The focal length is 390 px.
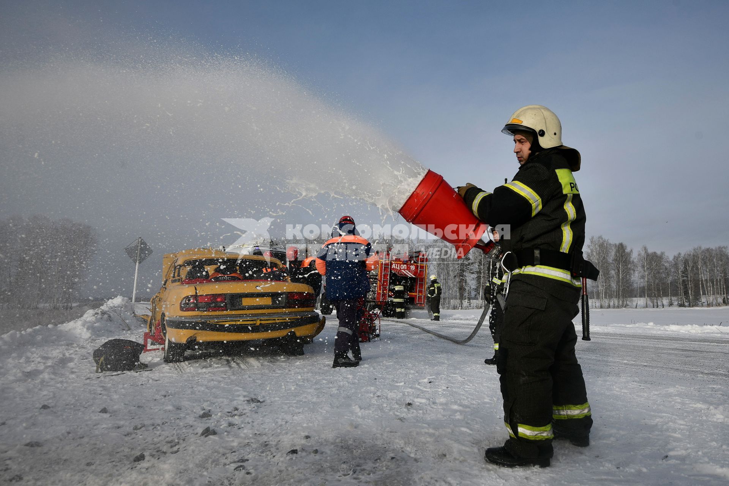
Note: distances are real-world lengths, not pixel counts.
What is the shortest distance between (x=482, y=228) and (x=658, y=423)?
183cm

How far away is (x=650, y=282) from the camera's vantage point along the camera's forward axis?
48250mm

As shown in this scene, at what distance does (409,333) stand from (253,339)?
204 inches

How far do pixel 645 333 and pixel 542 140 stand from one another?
10653 millimetres

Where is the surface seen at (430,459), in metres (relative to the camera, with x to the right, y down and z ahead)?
(0.36, 1.19, 2.16)

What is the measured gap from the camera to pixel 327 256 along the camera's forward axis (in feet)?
16.8

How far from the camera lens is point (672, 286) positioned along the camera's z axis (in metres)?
72.7

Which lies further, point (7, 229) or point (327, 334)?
point (7, 229)

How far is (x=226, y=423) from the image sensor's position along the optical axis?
2707 millimetres

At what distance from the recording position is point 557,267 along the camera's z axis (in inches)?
88.3

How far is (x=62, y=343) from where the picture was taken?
619cm

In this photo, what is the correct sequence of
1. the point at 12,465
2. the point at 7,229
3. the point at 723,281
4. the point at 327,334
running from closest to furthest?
the point at 12,465 < the point at 327,334 < the point at 7,229 < the point at 723,281

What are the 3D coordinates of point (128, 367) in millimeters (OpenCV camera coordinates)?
(-2762, 1460, 4594)

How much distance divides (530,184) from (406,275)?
1334cm

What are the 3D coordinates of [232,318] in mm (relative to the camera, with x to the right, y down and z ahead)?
(-1617, 924, 4809)

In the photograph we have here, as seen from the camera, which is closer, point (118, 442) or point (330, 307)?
point (118, 442)

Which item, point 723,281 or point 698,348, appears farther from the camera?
point 723,281

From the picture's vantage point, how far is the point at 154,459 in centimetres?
212

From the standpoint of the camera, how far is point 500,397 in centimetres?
340

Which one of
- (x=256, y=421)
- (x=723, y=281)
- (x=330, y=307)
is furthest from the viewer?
(x=723, y=281)

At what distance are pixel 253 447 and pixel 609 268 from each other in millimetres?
52703

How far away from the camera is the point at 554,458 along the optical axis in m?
2.23

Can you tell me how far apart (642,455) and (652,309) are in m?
37.4
